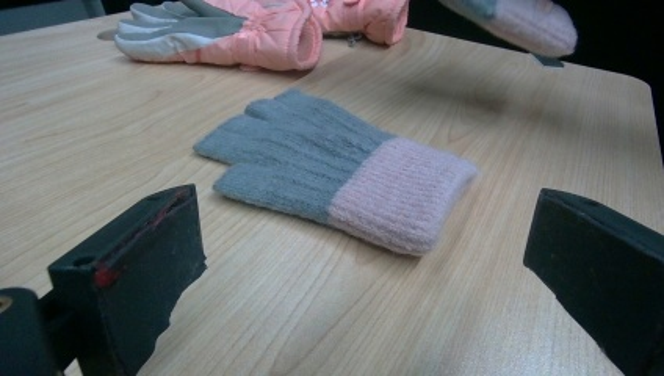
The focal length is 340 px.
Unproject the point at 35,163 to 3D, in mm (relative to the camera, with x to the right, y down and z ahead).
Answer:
(-178, -15, 202)

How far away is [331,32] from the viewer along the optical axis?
39.4cm

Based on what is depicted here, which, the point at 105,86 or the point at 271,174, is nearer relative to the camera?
the point at 271,174

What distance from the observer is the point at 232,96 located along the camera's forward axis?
0.28m

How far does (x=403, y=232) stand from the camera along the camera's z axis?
15.0 cm

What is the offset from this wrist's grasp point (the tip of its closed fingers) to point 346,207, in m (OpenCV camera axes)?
(-0.003, 0.002, 0.049)

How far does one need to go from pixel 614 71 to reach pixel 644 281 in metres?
0.44

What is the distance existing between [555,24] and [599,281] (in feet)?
0.74

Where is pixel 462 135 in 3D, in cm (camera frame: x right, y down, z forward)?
(9.5, -3.8, 24.6)

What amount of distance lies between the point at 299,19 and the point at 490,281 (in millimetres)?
260

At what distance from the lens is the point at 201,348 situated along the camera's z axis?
0.405 feet

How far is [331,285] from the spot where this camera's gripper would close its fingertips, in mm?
49

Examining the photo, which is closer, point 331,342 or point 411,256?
point 331,342

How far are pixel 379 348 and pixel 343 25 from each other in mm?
354

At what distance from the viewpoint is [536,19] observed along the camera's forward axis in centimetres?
22.8

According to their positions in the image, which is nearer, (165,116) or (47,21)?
(165,116)

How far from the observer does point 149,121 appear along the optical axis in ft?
0.80

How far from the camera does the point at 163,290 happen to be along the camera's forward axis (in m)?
0.07

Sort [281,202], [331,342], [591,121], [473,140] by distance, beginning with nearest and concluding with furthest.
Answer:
[331,342], [281,202], [473,140], [591,121]

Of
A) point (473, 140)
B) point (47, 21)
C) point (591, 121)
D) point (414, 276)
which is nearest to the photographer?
point (414, 276)

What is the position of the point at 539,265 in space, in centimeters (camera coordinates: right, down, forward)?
(5.3, 2.0, 8.6)

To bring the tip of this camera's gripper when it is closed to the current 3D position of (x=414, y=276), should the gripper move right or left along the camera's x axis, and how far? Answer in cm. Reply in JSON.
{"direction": "right", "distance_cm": 2.7}

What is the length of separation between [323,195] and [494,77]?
256 mm

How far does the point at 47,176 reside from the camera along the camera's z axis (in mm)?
194

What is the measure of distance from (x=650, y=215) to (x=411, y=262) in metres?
0.15

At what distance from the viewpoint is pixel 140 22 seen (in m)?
0.34

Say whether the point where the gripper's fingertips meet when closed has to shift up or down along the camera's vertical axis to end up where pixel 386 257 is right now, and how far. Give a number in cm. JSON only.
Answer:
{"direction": "down", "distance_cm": 2.5}
